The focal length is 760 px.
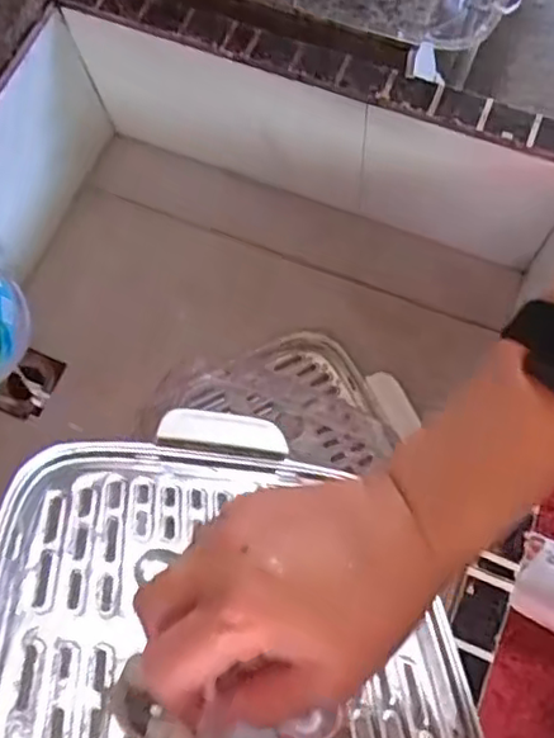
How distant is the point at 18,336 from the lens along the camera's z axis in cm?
37.2

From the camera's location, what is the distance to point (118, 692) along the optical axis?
333 mm

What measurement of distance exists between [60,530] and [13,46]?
433 millimetres

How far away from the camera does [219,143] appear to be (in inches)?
30.67

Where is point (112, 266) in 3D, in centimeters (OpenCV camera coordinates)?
(-17.0, -10.6, 78.9)

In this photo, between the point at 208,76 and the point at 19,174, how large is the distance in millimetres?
197

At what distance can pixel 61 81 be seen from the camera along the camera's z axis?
2.370ft

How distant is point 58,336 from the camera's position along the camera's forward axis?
2.531 ft

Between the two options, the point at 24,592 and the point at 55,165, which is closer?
the point at 24,592

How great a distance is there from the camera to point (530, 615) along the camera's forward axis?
3.788 feet

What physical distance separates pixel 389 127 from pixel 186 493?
371 mm

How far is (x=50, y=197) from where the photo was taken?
2.460 ft

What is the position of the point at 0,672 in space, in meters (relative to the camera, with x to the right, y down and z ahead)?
(-0.111, 0.122, 0.325)

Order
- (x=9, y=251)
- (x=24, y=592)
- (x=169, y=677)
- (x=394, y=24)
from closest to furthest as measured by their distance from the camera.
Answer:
1. (x=169, y=677)
2. (x=24, y=592)
3. (x=394, y=24)
4. (x=9, y=251)

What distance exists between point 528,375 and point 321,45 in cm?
43.6

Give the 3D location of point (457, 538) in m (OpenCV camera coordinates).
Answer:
(0.069, 0.064, 0.296)

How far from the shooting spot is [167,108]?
75.8cm

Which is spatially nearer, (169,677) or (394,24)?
(169,677)

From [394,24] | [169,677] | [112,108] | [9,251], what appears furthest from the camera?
[112,108]

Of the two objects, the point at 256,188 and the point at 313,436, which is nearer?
the point at 313,436

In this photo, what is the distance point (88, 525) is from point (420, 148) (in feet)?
1.40

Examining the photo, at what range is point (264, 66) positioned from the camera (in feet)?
2.07

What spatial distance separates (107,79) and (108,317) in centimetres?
24.2
